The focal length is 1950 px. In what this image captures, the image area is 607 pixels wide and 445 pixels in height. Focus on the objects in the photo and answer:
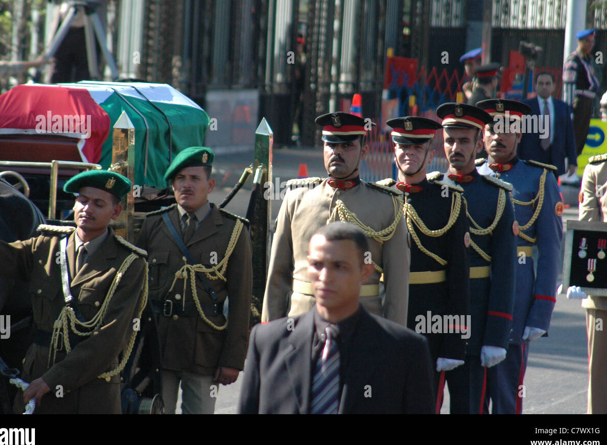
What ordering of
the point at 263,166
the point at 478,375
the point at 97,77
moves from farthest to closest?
the point at 97,77 > the point at 263,166 > the point at 478,375

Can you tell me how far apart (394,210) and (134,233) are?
2632 mm

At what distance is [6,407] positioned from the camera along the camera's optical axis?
336 inches

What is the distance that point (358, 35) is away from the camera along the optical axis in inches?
1588

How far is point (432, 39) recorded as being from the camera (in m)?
47.1

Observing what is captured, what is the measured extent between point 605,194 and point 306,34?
30.4 metres

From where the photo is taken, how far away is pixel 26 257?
808 centimetres

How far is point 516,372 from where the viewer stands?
10213 mm

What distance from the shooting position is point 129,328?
7.90 m

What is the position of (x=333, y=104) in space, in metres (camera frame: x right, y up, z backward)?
(0.63, 2.44, -40.12)

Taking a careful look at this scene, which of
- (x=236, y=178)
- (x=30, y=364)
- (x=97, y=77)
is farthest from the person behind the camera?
(x=236, y=178)

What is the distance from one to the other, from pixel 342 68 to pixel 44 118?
28491 mm

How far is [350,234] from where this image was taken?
18.8 ft

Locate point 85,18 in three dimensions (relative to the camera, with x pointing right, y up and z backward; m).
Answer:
(-2.58, 2.41, -22.93)

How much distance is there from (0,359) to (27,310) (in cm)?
79

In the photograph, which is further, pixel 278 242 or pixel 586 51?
pixel 586 51

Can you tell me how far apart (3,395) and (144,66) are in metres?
23.3

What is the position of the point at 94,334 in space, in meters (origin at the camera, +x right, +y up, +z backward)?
(-0.81, -0.44, -7.57)

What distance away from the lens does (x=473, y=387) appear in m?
9.56

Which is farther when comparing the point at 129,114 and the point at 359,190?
the point at 129,114

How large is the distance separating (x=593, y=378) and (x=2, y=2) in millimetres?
21482

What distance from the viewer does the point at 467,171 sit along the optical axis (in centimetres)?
999

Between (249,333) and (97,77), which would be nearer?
(249,333)
